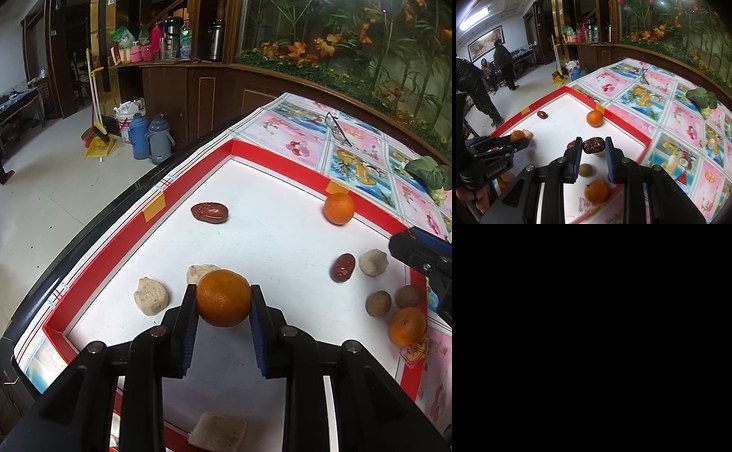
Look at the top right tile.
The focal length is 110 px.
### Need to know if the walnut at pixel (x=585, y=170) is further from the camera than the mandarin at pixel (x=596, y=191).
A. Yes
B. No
A

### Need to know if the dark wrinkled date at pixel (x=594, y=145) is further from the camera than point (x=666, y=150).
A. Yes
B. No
B

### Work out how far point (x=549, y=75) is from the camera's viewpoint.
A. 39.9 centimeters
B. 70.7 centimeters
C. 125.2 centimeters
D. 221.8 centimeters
D

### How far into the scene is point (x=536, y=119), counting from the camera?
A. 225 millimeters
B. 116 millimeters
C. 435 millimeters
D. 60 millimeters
A

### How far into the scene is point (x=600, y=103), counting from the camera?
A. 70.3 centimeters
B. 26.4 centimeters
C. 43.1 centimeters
B

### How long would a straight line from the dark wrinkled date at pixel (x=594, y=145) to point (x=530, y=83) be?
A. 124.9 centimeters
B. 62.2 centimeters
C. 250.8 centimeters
C

